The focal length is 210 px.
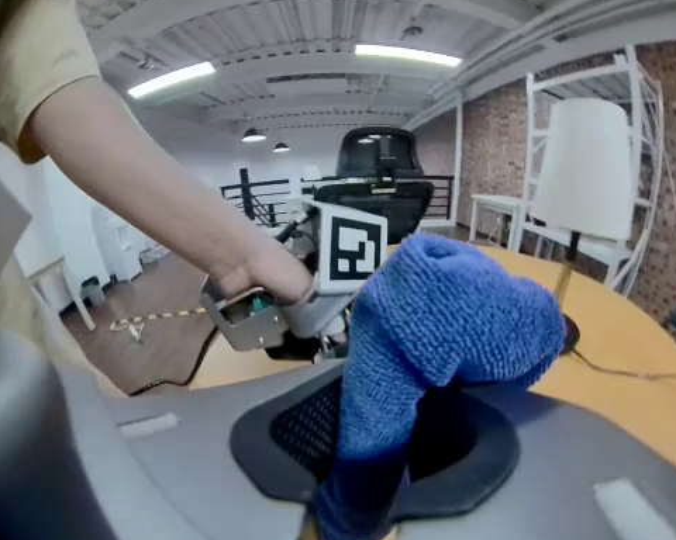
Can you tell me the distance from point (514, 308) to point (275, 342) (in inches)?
6.60

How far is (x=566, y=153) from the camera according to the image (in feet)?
0.49

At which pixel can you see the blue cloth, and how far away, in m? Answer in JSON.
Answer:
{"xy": [442, 311], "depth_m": 0.060}

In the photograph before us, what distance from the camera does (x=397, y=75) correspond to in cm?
256.8

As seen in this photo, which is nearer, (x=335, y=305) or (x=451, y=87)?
(x=335, y=305)

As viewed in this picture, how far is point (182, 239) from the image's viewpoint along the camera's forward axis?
0.15 m

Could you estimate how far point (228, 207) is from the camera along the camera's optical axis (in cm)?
16.0

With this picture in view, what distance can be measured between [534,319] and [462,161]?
4.43 m

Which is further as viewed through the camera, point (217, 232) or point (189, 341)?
point (189, 341)

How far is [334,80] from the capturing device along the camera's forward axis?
308.5 centimetres

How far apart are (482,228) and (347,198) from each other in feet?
10.68

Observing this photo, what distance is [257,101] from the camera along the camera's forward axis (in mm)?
3917

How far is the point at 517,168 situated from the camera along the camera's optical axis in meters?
2.01

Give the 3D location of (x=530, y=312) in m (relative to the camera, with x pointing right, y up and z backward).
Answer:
(0.064, -0.016, -0.053)

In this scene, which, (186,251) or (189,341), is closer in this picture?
(186,251)

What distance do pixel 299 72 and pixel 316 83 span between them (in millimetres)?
688

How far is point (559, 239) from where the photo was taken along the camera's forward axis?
1158mm

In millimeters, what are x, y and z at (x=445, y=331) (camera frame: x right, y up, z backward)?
(33, -20, -60)
